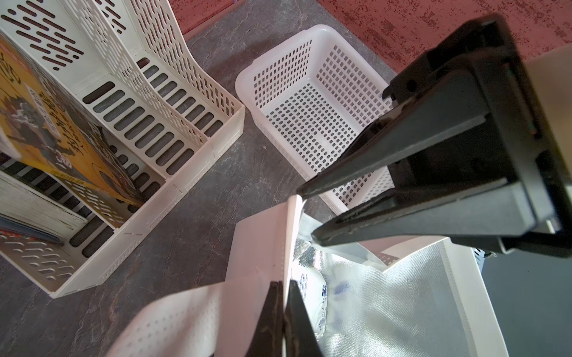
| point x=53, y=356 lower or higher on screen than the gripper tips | Lower |
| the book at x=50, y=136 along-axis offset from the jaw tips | 4.3 inches |
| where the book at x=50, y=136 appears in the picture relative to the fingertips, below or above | Above |
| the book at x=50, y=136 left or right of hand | Left |
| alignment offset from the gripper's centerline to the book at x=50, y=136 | 8.0 inches to the left / 1.5 inches up |
